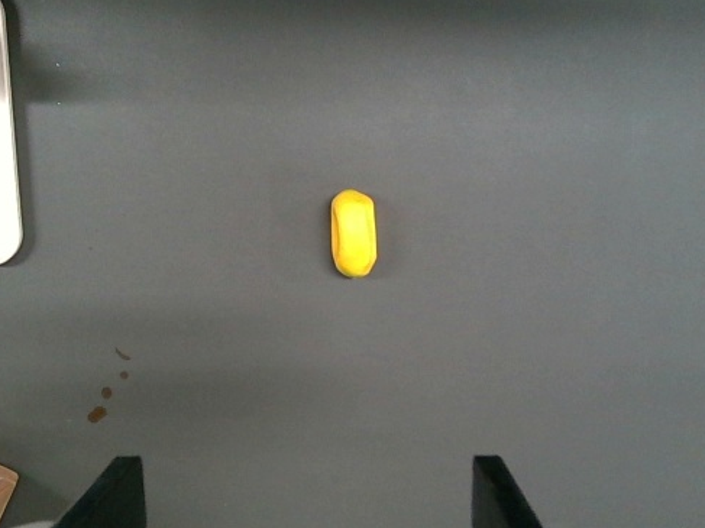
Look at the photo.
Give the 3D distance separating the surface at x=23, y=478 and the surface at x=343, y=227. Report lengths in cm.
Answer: Just about 44.4 cm.
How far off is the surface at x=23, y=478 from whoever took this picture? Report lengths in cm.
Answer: I'd say 58.6 cm.
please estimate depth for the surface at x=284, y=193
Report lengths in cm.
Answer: 55.1 cm or so.
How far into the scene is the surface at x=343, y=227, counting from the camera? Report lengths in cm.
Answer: The surface at x=343, y=227 sits about 51.7 cm away.
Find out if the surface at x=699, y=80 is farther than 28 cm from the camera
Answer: Yes.
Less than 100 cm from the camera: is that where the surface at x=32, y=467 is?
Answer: Yes.
